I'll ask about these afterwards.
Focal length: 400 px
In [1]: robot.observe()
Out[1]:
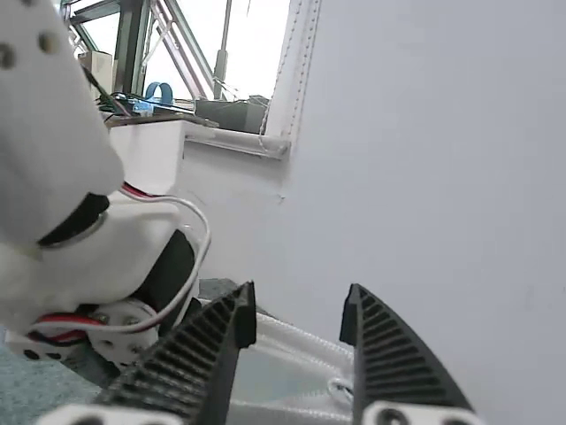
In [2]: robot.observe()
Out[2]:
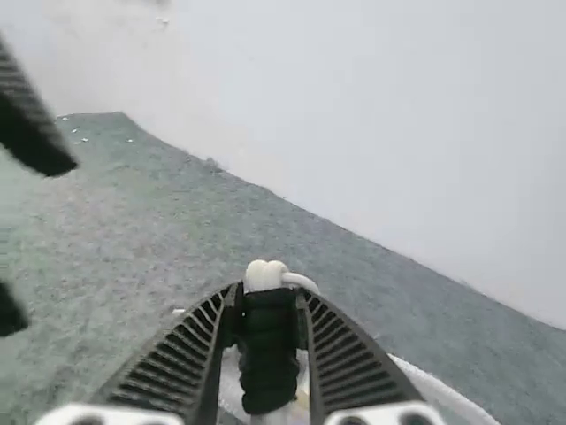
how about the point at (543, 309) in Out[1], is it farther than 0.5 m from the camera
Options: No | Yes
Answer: No
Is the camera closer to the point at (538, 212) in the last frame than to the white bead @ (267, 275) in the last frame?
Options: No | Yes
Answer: No
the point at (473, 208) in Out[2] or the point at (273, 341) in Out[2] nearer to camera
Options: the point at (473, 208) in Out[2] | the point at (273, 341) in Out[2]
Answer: the point at (273, 341) in Out[2]
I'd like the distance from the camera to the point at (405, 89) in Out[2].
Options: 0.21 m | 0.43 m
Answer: 0.43 m
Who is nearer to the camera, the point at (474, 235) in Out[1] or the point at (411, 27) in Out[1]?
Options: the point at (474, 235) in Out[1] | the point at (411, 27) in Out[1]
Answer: the point at (474, 235) in Out[1]
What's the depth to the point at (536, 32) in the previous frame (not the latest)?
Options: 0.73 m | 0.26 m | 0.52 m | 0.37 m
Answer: 0.37 m
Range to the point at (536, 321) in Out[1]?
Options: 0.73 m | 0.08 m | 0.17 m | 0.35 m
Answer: 0.35 m
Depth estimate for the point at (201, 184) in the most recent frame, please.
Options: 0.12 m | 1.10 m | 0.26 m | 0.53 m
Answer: 0.53 m
